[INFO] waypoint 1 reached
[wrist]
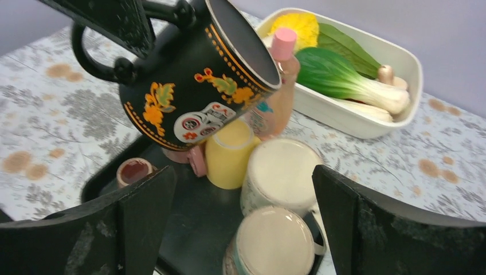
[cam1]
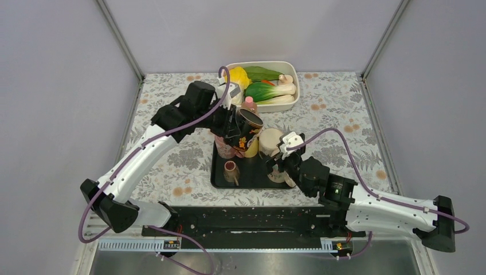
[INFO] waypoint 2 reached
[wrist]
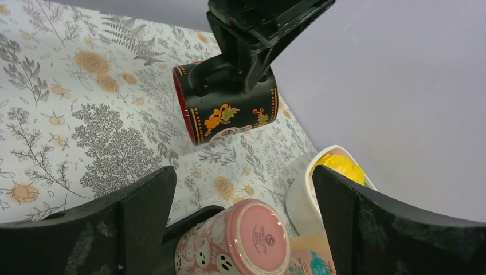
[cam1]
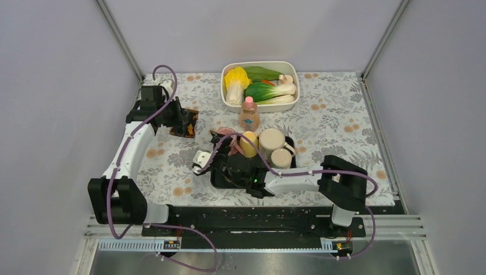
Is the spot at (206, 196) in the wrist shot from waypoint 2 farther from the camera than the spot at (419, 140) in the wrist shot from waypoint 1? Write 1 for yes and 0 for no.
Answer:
0
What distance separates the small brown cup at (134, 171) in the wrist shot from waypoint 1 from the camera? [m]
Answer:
0.314
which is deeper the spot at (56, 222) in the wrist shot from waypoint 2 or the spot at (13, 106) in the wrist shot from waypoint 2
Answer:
spot at (13, 106) in the wrist shot from waypoint 2
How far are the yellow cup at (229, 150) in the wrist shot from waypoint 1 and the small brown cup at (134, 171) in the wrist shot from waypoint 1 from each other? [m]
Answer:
0.123
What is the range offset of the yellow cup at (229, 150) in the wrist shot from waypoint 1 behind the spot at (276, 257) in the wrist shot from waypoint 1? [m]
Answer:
0.106
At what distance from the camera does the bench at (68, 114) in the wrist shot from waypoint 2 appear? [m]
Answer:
0.309
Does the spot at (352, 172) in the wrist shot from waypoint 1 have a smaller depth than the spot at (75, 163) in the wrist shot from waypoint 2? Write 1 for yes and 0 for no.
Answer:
0
